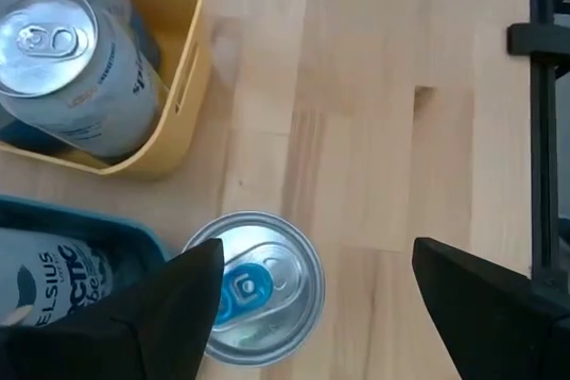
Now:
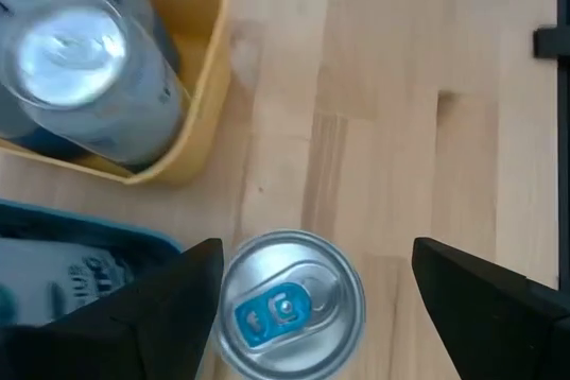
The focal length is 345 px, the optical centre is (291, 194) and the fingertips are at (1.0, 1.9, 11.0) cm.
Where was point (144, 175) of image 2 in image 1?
[118, 167]
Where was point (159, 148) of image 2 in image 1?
[135, 140]
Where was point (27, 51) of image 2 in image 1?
out of view
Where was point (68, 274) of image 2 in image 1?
[40, 261]
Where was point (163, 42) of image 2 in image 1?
[141, 37]
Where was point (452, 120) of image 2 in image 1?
[429, 114]
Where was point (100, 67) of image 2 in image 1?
[68, 56]
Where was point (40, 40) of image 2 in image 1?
[12, 30]
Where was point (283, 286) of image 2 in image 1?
[245, 266]
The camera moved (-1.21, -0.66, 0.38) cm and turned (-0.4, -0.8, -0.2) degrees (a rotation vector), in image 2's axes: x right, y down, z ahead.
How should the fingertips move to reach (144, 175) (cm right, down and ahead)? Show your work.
In image 1: (118, 167)
Lens distortion: small
Corrected for the turn = (118, 167) rotated by (0.4, 0.8, 0.2) degrees = (124, 164)
Disparity in x = 124 − 144 = -20 px
Pixels from centre = 124 − 291 = -167 px
Depth = (focal length × move right − pixels from centre × move ahead) / disparity = (345 × (-1.21) − (-167) × 0.38) / (-20) = (-417.45 − (-63.46)) / (-20) = -353.99 / (-20) = 17.7 cm
Right of the camera = (x − centre x) × depth / focal length = (144 − 291) × 17.7 / 345 = -7.5 cm
Down from the camera = (y − centre y) × depth / focal length = (175 − 194) × 17.7 / 345 = -1.0 cm
Offset = (right, down, depth) − fingertips = (-7.5, -1.0, 17.7) − (1.0, 1.9, 11.0) = (-8.5, -2.9, 6.7) cm
Is that point where the fingertips would close? no
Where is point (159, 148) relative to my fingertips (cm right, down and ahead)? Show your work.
In image 1: (135, 140)
Lens distortion: small
Corrected for the turn = (135, 140) rotated by (0.4, 0.8, 0.2) degrees = (141, 137)
Disparity in x = 141 − 159 = -18 px
Pixels from centre = 141 − 291 = -150 px
Depth = (focal length × move right − pixels from centre × move ahead) / disparity = (345 × (-1.21) − (-150) × 0.38) / (-18) = (-417.45 − (-57)) / (-18) = -360.45 / (-18) = 20.0 cm
Right of the camera = (x − centre x) × depth / focal length = (159 − 291) × 20.0 / 345 = -7.7 cm
Down from the camera = (y − centre y) × depth / focal length = (148 − 194) × 20.0 / 345 = -2.7 cm
Offset = (right, down, depth) − fingertips = (-7.7, -2.7, 20.0) − (1.0, 1.9, 11.0) = (-8.7, -4.6, 9.0) cm
Is that point where the fingertips would close? no
